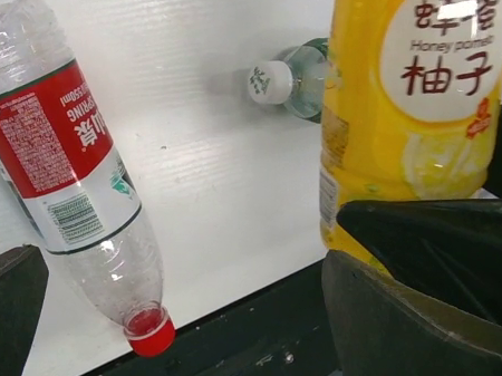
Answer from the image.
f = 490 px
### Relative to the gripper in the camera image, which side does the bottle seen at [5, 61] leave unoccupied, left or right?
right

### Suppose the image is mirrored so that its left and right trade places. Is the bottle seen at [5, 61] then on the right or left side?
right

